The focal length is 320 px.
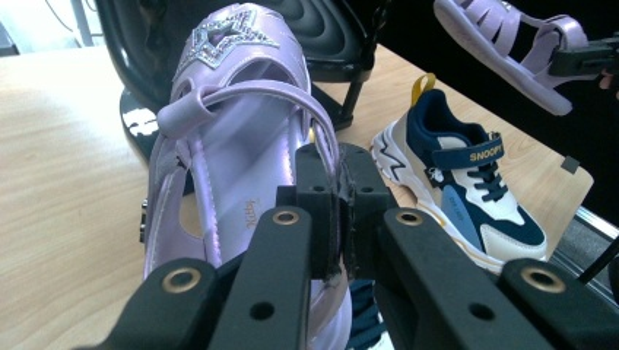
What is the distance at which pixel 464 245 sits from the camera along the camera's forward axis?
1.034 ft

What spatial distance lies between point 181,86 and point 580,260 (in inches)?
63.52

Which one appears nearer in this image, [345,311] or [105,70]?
[345,311]

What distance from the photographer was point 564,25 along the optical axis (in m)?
0.288

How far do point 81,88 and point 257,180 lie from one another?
38.5 cm

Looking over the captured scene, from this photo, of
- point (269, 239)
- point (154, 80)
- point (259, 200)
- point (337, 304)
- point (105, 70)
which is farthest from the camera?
point (105, 70)

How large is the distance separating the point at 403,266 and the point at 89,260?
0.271 meters

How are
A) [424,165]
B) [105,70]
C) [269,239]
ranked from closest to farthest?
1. [269,239]
2. [424,165]
3. [105,70]

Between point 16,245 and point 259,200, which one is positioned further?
point 16,245

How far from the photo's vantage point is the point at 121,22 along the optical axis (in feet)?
0.815

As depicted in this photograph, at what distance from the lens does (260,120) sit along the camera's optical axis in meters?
0.128

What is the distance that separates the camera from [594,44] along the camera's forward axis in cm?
29.1

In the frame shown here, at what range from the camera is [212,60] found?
4.49 inches

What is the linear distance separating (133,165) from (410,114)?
0.302 meters

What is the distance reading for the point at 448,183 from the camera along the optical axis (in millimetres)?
321

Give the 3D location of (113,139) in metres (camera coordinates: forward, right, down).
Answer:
(0.342, -0.212, -0.038)

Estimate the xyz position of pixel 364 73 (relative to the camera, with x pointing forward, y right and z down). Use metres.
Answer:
(0.357, 0.064, -0.114)

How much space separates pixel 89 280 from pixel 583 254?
163.5 centimetres

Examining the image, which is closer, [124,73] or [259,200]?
[259,200]

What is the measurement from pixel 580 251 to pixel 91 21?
239.1 cm

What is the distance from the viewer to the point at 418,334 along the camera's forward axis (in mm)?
59

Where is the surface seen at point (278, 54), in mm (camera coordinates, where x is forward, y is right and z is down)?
(127, -12, -48)

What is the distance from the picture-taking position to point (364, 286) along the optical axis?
7.89 inches
